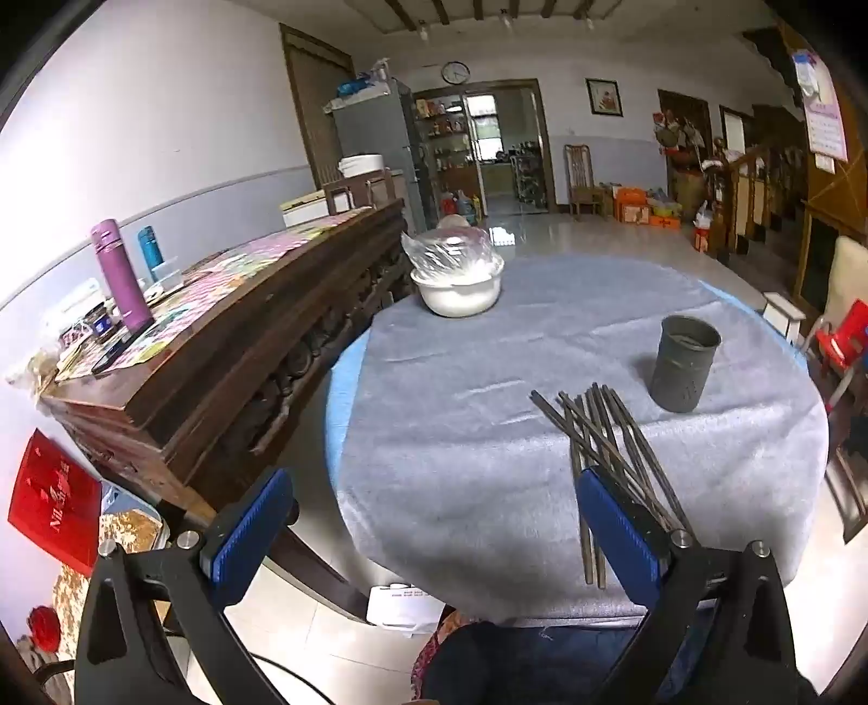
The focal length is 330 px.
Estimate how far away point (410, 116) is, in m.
2.189
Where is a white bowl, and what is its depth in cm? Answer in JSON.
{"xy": [447, 299], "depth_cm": 50.2}
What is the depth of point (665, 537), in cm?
6.1
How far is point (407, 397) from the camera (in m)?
0.391
